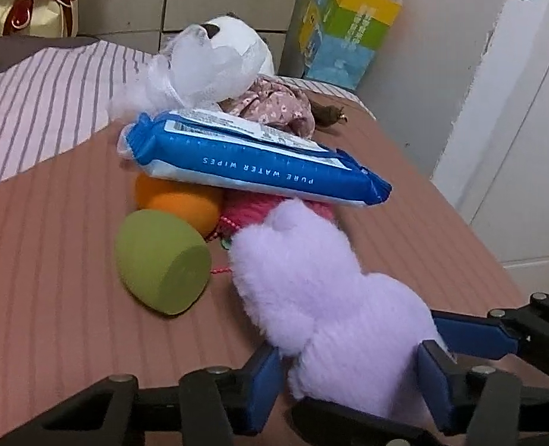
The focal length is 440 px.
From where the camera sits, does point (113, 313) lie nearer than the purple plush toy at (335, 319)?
No.
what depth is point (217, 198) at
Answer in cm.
21.4 cm.
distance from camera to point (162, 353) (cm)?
17.3 cm.
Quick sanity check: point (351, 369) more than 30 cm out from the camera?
No.
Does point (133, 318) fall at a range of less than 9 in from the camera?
Yes.
